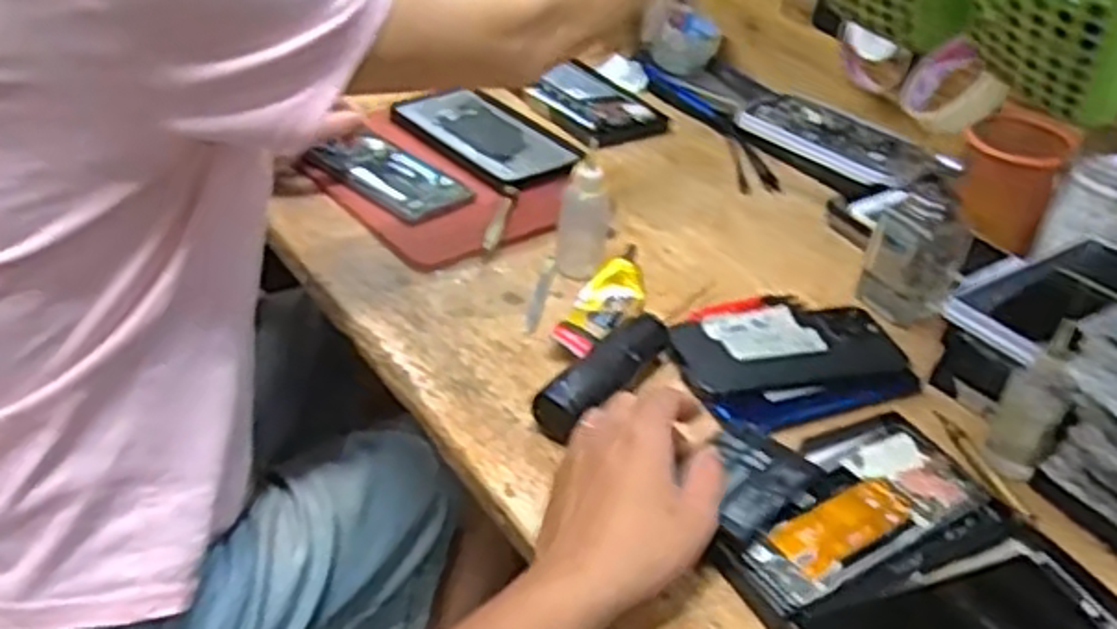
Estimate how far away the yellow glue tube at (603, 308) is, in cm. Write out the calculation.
Edges: (551, 335), (636, 250)
True size across the line of sight ≈ 8.7 cm
Size in the image = √((636 - 551)² + (335 - 250)²) = 120 px
Focal length ≈ 1030 px
Depth = focal length × true size / size in the image = 1030 × 8.7 / 120 = 74.7 cm
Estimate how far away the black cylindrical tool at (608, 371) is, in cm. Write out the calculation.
Edges: (538, 428), (663, 323)
True size across the line of sight ≈ 10.3 cm
Size in the image = √((663 - 538)² + (428 - 323)²) = 163 px
Depth = focal length × true size / size in the image = 1030 × 10.3 / 163 = 65.1 cm
